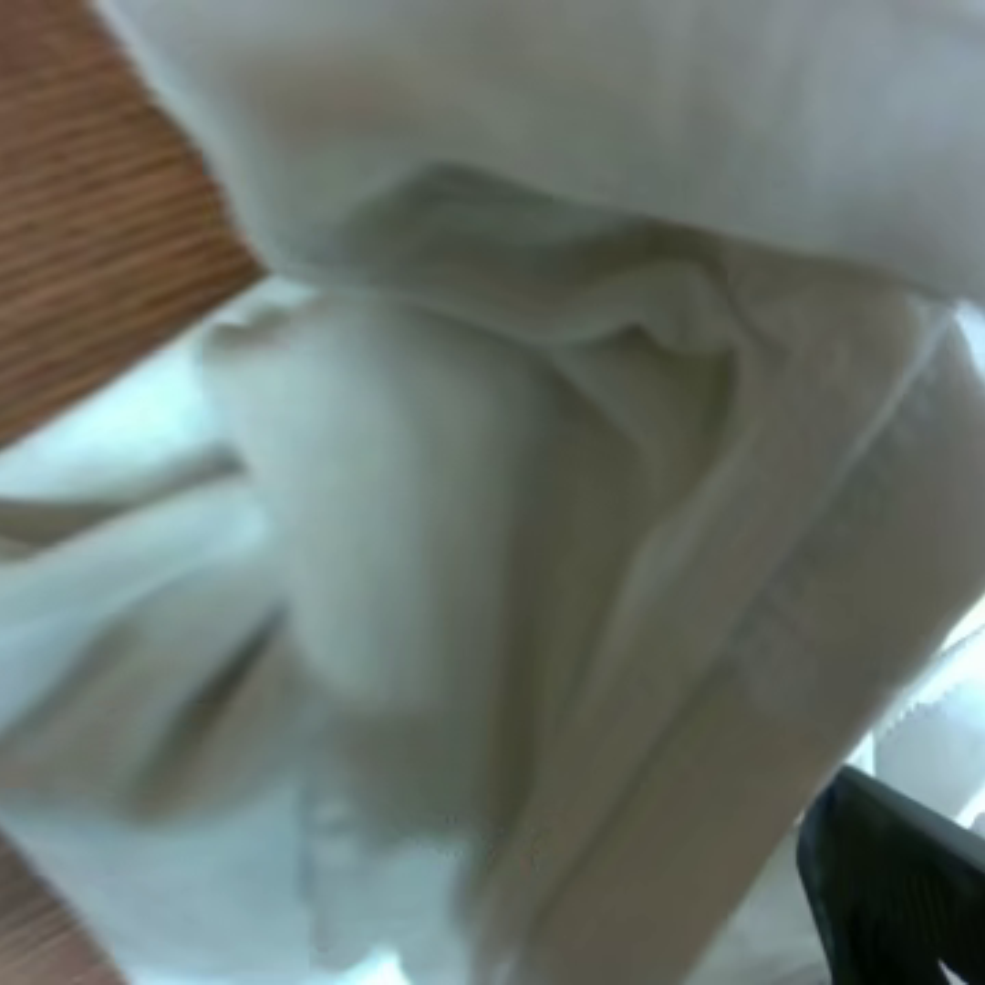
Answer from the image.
1. Tell me the distance between the camera and the pale denim garment at (452, 597).
12.7 cm
2. Tell me the sideways distance I'd have to cover to line up with the pale denim garment at (452, 597).
right 1.1 cm
